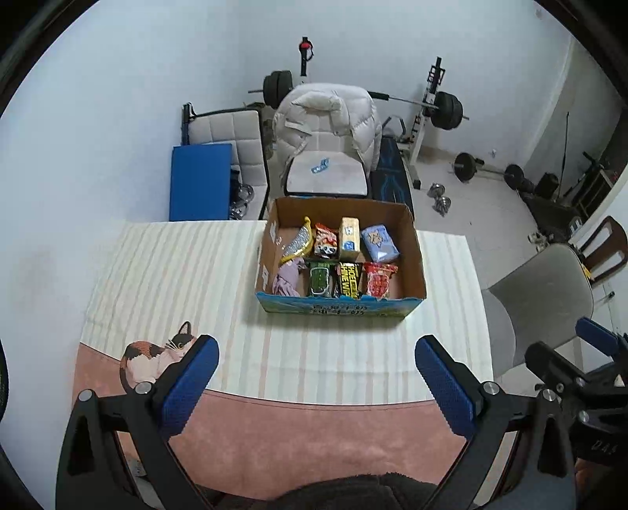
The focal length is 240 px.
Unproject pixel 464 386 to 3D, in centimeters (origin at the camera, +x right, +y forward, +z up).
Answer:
(5.5, 6.9, -4.5)

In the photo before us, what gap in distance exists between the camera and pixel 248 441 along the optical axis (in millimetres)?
383

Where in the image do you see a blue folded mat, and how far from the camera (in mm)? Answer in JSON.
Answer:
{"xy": [200, 183], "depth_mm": 944}

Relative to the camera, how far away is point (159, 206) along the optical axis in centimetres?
86.3

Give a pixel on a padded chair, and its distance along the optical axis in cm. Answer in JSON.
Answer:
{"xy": [326, 177], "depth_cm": 120.7}

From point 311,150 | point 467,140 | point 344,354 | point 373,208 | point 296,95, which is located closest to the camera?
point 344,354

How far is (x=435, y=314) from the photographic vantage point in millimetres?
531

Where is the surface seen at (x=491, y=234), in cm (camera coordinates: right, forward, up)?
(145.0, 159.0, 26.1)

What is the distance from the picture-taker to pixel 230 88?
124.7 cm

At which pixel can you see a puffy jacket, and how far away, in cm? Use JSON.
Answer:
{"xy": [362, 119], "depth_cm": 112.2}

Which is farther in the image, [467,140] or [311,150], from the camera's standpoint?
[467,140]

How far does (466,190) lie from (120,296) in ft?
8.201

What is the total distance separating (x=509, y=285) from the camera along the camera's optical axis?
0.786 meters

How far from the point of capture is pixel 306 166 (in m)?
1.246

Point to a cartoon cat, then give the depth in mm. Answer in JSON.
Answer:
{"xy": [157, 357], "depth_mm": 459}

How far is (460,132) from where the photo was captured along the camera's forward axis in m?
1.785

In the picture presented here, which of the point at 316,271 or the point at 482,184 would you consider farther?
the point at 482,184

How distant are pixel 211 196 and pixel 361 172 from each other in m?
0.788

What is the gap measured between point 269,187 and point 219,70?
88.1 centimetres

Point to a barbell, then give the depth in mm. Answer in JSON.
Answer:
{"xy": [416, 102], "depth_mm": 1387}

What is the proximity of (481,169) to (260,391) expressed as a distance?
281.2 cm

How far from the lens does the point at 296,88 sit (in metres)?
1.039
